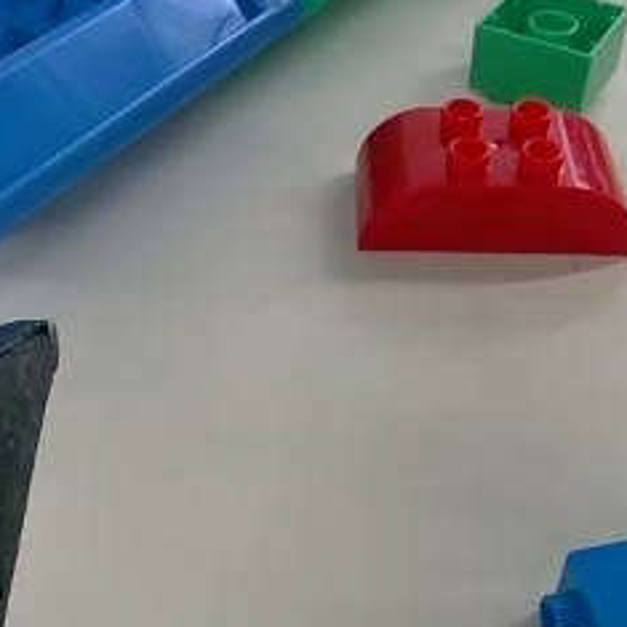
If you faced the camera, which of your ears, right or left, would be farther from the red block @ 460,174?
Answer:
Right.
Between saying the green four-stud block @ 550,41 is on the photo's right and saying it is on the photo's left, which is the mistake, the second or the first?
Answer:
The second.
In a vertically flipped version of this photo, is the red block @ 460,174 on the left or right?
Answer:
Right.
